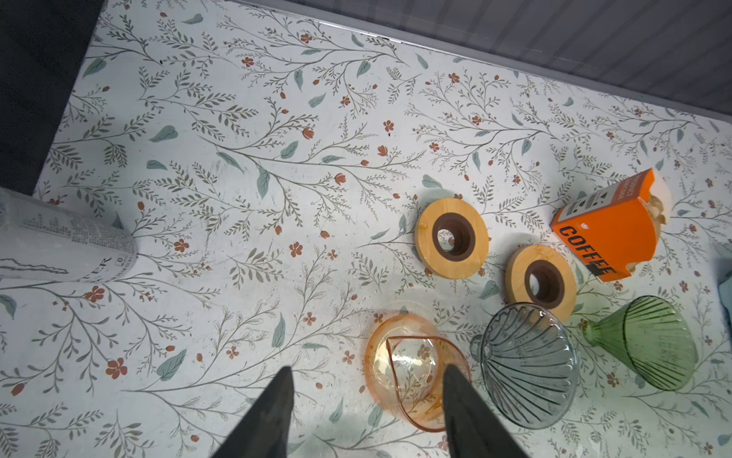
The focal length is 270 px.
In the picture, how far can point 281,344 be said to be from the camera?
0.309 m

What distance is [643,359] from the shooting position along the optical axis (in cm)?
33.5

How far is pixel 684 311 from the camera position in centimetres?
42.1

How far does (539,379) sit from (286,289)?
0.300m

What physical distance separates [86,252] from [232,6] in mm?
359

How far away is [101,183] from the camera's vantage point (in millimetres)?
310

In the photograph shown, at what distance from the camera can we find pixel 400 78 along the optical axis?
1.371 feet

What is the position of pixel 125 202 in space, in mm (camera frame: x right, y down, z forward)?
(-276, -28, 311)

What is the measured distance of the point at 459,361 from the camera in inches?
10.25

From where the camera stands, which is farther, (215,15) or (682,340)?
(215,15)

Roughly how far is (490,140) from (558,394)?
324 mm

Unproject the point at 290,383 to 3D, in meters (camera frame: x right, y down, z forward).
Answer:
(-0.025, 0.048, 0.091)

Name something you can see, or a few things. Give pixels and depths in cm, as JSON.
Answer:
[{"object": "orange pitcher", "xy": [407, 361], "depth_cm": 33.0}, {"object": "filters", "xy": [658, 203], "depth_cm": 32.0}, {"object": "orange box", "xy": [606, 232], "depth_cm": 35.1}]

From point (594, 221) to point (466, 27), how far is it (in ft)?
1.148

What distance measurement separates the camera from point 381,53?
1.383 ft

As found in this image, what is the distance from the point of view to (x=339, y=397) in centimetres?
30.8

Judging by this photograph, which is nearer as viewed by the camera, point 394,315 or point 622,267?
point 394,315

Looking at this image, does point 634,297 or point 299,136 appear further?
point 634,297
